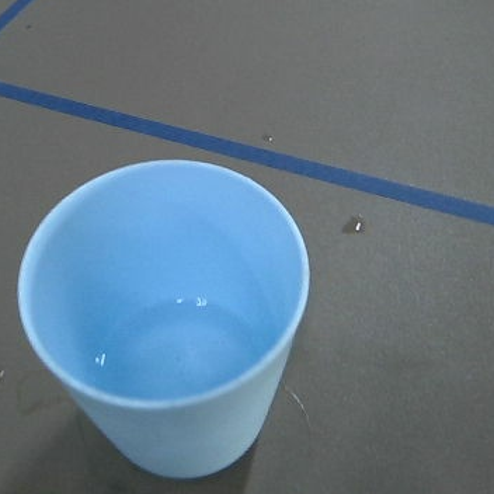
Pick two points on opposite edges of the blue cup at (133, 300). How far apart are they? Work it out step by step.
True size ≈ 7.2 cm
Edge pixels: (23, 261), (286, 355)
Size in the image = √((286 − 23)² + (355 − 261)²) = 279 px
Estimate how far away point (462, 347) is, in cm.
23.3
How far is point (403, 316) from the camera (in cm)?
24.4
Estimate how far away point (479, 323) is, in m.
0.239
